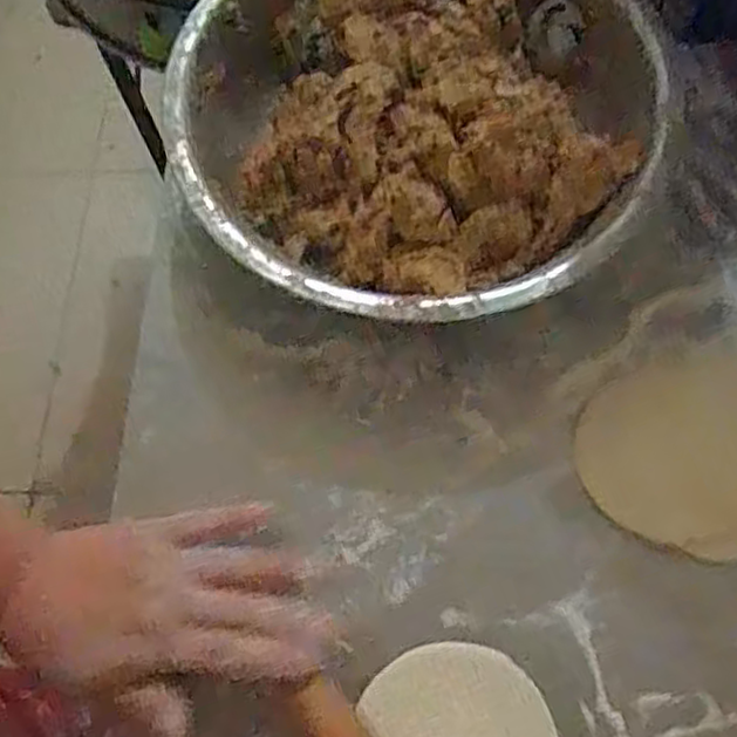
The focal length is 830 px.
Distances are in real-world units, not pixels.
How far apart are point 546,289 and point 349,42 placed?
0.684ft

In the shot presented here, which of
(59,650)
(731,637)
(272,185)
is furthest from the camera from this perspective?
(272,185)

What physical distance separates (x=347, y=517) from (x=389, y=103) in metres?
0.243

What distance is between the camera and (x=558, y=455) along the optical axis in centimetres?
47.7

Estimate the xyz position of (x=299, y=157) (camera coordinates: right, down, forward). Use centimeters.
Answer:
(-4.1, -12.5, 48.6)

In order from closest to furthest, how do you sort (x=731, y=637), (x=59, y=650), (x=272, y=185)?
(x=59, y=650)
(x=731, y=637)
(x=272, y=185)

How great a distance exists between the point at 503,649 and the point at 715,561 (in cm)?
12.5

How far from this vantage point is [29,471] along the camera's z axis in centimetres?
52.8

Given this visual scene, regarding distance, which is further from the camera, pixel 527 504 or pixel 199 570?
pixel 527 504

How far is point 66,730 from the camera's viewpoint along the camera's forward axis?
1.414 ft

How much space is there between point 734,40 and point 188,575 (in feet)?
1.577

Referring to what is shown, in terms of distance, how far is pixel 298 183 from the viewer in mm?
491

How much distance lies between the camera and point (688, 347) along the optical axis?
0.499 metres

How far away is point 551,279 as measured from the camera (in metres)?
0.438

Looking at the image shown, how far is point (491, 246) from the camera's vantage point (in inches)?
18.80

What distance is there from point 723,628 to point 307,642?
219 mm

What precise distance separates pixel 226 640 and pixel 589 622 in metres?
0.190

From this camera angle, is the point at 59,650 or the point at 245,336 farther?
the point at 245,336

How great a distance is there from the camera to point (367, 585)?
17.88 inches

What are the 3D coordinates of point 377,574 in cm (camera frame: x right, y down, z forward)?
(0.5, 11.1, 45.6)

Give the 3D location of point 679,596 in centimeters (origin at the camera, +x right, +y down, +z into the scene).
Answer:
(16.6, 12.2, 45.3)

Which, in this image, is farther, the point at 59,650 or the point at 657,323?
the point at 657,323

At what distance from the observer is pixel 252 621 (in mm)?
410
